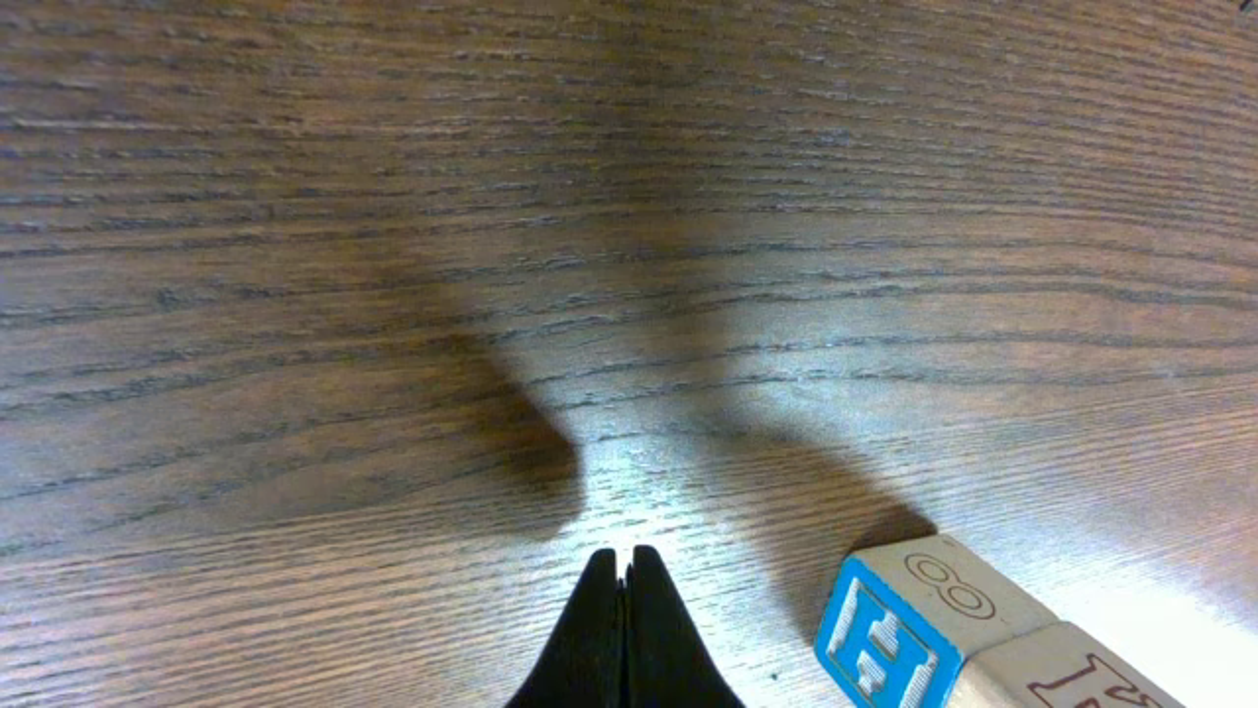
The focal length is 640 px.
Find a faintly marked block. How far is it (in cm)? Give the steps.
Pixel: (924, 608)
Edges: (872, 549), (960, 670)
Span in the image = sqrt((960 - 872)^2 + (670 - 549)^2) = 150 px
Actual span ≈ 2.8 cm
Distance = focal length * actual span / span in the image = 640 * 2.8 / 150 = 11.9 cm
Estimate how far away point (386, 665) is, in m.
0.098
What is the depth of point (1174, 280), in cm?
15.1
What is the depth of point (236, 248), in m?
0.069
